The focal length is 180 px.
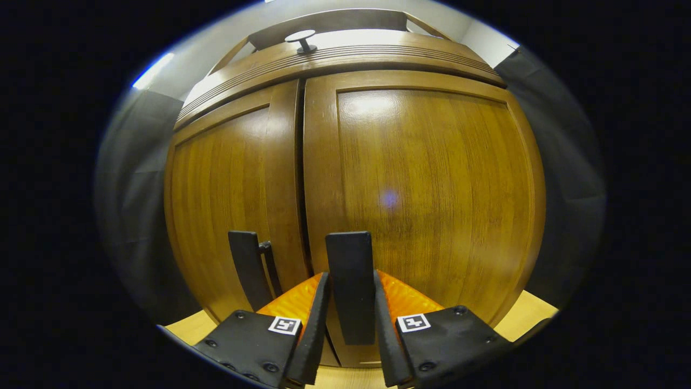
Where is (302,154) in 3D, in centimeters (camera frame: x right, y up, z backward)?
(-4.3, 4.9, -16.0)

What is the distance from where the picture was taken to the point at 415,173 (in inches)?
5.70

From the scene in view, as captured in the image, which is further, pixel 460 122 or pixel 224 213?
pixel 224 213

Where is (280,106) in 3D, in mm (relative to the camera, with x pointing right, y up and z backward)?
(-75, 119, -161)

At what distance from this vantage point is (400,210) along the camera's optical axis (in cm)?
14.7

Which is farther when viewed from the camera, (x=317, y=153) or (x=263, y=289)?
(x=317, y=153)

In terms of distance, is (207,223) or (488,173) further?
(207,223)

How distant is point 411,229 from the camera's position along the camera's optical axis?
0.145m

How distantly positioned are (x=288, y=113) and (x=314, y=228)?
0.456 feet

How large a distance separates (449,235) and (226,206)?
0.248 meters

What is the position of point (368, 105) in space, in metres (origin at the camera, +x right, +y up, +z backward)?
(0.023, 0.105, -0.149)

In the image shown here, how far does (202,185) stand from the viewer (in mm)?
182

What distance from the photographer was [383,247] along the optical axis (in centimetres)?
14.6

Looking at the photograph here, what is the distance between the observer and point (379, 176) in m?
0.149

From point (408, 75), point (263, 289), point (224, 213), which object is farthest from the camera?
point (224, 213)

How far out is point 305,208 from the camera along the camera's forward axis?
0.154m

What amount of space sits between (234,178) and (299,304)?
0.556ft

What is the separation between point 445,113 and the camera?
0.138 metres

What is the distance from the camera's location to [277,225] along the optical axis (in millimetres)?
157

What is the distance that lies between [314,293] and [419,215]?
4.41 inches

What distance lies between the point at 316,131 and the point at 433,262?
181 millimetres

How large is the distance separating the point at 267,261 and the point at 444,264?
0.567 feet

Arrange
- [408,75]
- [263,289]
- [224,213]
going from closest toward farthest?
[263,289], [408,75], [224,213]
